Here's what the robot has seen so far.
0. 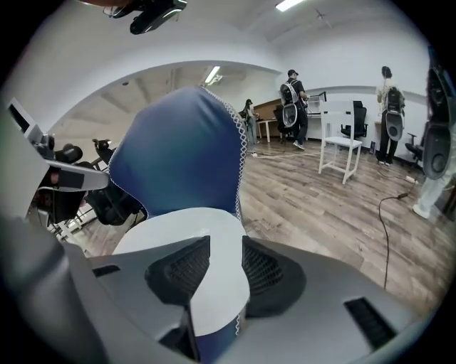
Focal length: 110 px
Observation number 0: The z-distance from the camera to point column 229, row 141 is 0.205 m.
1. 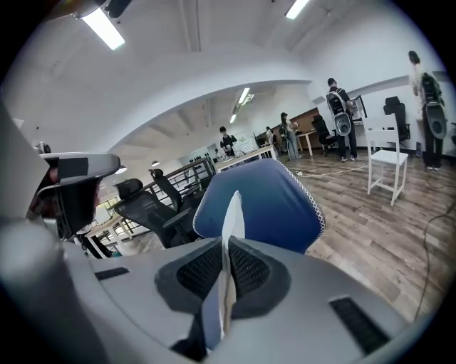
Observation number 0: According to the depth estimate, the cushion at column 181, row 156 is 0.243 m from the camera.
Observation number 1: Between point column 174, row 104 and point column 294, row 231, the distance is 2.323 m.
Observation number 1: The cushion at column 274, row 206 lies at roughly 0.286 m from the camera.
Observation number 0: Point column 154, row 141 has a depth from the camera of 0.245 m.
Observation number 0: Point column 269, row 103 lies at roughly 3.025 m from the camera.
